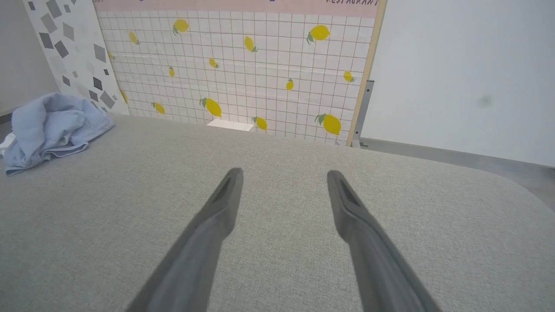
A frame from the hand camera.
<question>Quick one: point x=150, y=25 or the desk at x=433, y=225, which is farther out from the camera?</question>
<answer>point x=150, y=25</answer>
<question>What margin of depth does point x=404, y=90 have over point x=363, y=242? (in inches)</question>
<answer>approximately 35.9 inches</answer>
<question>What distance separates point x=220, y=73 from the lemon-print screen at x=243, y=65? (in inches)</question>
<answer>approximately 4.8 inches</answer>
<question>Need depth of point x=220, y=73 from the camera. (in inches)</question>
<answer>approximately 38.4 inches</answer>
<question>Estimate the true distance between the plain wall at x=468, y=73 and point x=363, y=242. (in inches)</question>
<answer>approximately 46.5 inches</answer>
